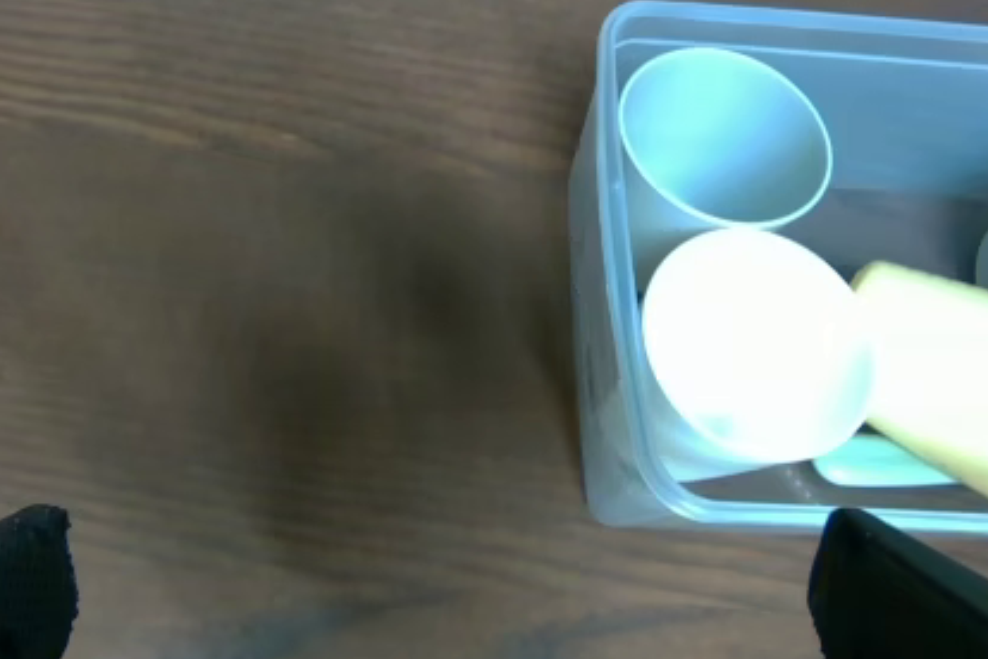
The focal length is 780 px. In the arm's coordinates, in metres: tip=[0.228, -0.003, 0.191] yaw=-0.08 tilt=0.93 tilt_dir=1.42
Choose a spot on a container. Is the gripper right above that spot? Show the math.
Container: pixel (948, 99)
Going straight down, the gripper lands at: (378, 625)
Error right in the image ≈ 0.234 m
Error up in the image ≈ 0.205 m
Image right, in the arm's axes = (cos(yaw), sin(yaw)) = (cos(-0.08), sin(-0.08)) = (0.997, -0.080)
Image up, in the arm's axes = (-sin(yaw), cos(yaw)) = (0.080, 0.997)
Move = error right × image right + error up × image up = 0.234 × (0.997, -0.080) + 0.205 × (0.080, 0.997) = (0.250, 0.186) m
New position = tip + move = (0.228, -0.003) + (0.250, 0.186) = (0.478, 0.183) m
Distance to move = √(0.250² + 0.186²) = 0.312 m
Lined up (within 0.02 m)? 0.312 ≥ 0.02, so no
